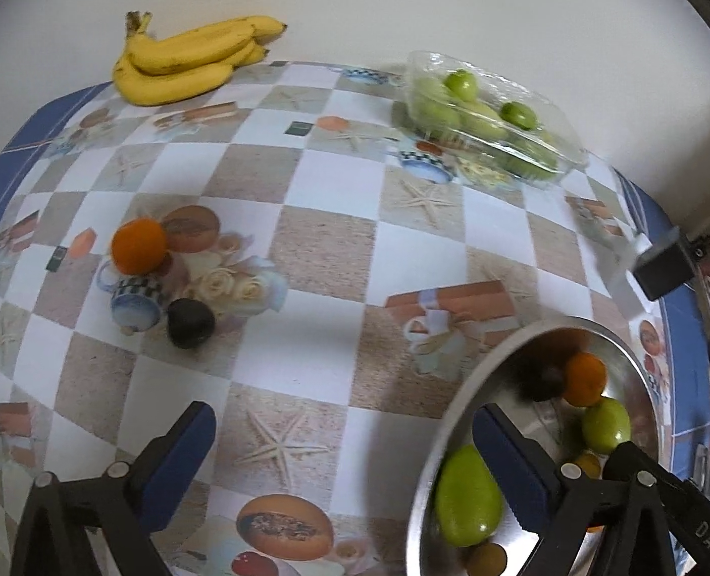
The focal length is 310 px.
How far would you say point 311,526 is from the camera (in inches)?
5.02

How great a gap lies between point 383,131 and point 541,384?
245 mm

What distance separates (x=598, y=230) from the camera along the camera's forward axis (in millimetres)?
259

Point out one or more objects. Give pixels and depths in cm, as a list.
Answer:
- dark fruit (190, 323): 14.9 cm
- bowl (419, 508): 11.2 cm

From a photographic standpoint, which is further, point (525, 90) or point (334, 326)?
point (525, 90)

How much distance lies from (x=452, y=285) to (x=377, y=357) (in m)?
0.07

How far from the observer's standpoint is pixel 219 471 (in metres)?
0.13

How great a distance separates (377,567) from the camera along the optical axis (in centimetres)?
11.9

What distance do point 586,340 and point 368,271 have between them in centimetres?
15.9

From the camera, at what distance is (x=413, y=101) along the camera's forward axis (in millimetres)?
240

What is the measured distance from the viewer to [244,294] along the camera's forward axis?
0.18 meters

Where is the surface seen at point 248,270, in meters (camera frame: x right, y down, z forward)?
(-0.067, -0.012, 0.187)

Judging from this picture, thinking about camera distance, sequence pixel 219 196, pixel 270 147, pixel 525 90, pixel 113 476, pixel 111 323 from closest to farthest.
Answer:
pixel 113 476, pixel 111 323, pixel 219 196, pixel 270 147, pixel 525 90

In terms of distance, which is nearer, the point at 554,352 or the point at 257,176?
the point at 554,352

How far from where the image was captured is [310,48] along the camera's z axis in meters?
0.31

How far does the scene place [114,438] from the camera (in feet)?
0.42

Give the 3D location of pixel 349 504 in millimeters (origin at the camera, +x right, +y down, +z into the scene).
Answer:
(-2, 115, 136)

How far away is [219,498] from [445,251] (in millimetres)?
211
